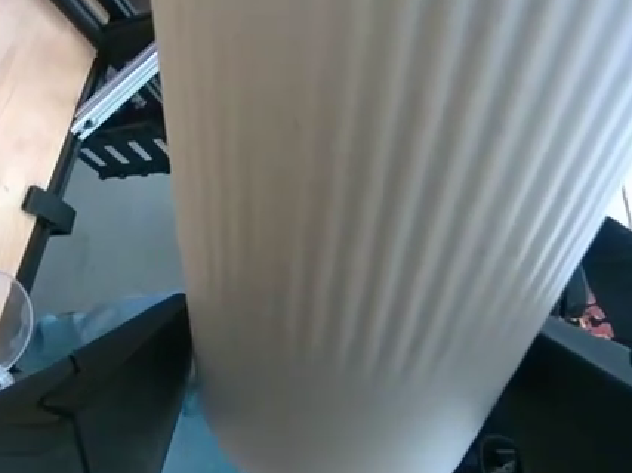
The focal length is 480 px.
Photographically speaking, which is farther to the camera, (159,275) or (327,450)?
(159,275)

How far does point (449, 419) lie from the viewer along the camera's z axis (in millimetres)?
82

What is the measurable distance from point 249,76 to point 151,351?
5.0 centimetres

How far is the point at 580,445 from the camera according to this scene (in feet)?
0.246

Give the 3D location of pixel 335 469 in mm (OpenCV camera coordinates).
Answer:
(3, 42, 86)

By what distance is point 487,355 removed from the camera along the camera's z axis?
7.5 centimetres

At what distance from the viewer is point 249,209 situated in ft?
0.205

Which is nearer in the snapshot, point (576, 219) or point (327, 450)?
point (576, 219)

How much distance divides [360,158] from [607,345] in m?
0.056

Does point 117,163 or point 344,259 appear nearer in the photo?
point 344,259

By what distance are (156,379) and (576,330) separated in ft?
0.243

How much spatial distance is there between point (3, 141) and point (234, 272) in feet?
1.468

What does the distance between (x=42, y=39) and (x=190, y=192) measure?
0.508 m

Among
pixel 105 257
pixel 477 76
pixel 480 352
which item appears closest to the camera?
pixel 477 76

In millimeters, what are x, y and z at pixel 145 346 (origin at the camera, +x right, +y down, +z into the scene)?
(-28, 18, 78)

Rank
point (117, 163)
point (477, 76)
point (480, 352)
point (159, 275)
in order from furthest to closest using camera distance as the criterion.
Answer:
point (159, 275), point (117, 163), point (480, 352), point (477, 76)

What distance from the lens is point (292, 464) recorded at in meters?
0.087

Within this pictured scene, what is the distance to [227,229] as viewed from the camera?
0.219 ft

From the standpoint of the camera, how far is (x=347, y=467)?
0.280ft

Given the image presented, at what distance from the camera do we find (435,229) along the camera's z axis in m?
0.059

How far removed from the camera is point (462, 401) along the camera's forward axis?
0.081m

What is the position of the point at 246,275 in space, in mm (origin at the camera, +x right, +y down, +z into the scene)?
(-10, 6, 69)
